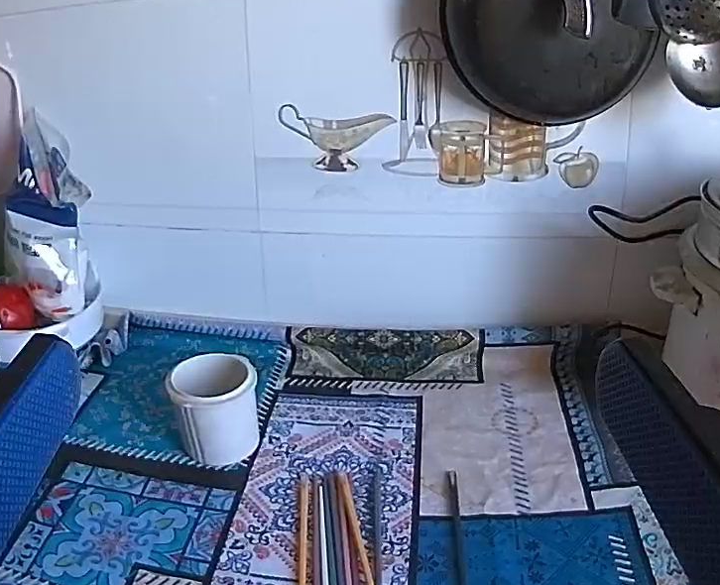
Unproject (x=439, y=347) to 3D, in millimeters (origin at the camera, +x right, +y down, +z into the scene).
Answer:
(101, 71, 775)

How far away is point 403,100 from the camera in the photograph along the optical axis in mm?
667

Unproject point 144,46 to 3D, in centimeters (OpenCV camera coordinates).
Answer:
(-26.4, -29.2, 66.8)

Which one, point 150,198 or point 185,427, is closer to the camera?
point 185,427

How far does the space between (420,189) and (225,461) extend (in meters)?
0.381

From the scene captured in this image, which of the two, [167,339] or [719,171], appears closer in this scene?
[719,171]

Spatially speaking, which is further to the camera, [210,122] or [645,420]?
[210,122]

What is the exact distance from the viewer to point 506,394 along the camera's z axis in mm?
738

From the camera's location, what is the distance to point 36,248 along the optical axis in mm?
664

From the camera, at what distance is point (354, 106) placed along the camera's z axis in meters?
0.677

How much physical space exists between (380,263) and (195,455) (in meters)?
0.322

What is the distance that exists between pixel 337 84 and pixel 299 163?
107 millimetres

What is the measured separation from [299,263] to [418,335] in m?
0.176

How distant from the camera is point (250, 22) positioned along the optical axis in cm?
64.3

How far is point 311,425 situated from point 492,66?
43.9 cm

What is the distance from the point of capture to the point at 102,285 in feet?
2.733

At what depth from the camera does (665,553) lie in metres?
0.489

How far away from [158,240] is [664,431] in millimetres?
768

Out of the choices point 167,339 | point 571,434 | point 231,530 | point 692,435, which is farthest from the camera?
point 167,339

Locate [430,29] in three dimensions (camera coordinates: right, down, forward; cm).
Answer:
(8.1, -28.6, 62.6)

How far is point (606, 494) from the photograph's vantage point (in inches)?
22.52

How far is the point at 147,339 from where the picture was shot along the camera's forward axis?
33.01 inches

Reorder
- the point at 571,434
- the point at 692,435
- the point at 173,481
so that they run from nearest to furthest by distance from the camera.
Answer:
1. the point at 692,435
2. the point at 173,481
3. the point at 571,434
